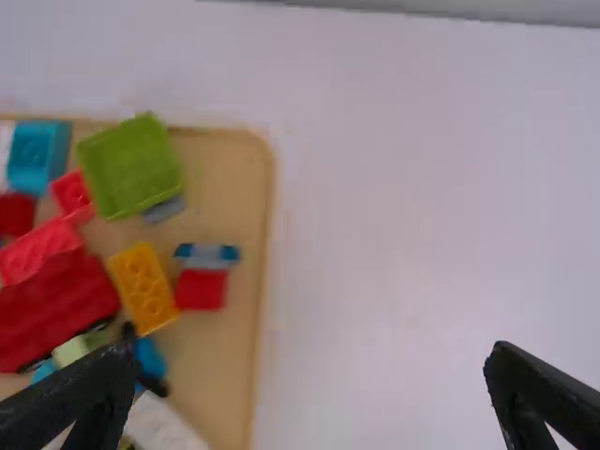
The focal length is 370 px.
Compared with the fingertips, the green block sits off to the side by 14 cm to the left.
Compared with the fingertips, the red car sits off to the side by 18 cm to the left.
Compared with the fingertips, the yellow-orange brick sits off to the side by 12 cm to the left.
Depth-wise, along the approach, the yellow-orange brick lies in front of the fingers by 16 cm.
